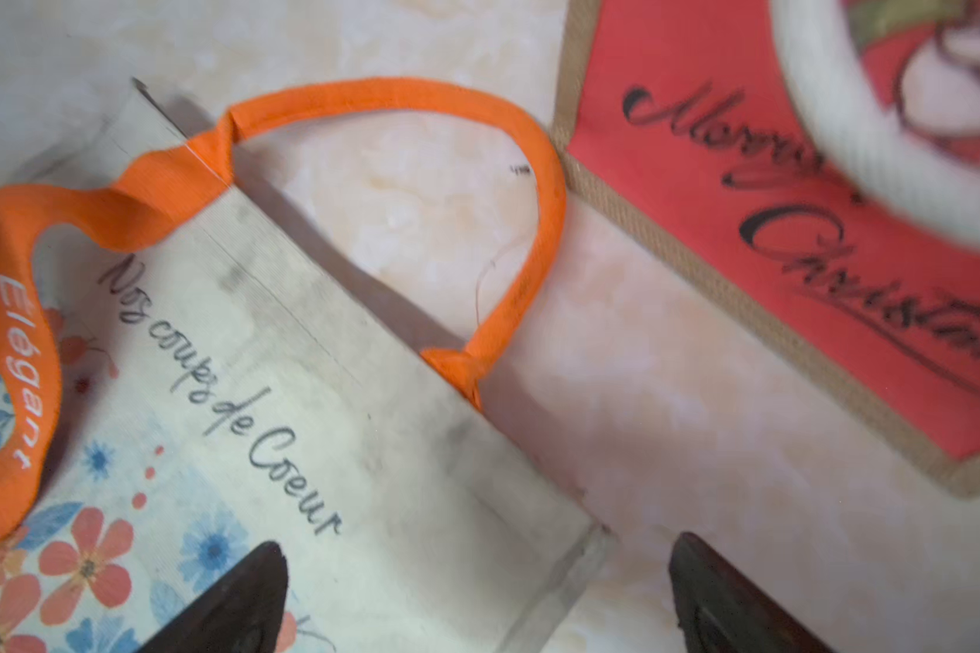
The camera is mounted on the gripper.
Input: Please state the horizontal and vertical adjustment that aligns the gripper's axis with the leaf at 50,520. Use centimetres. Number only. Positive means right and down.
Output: [-18.6, 5.4]
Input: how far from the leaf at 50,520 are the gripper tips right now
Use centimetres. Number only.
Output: 20.2
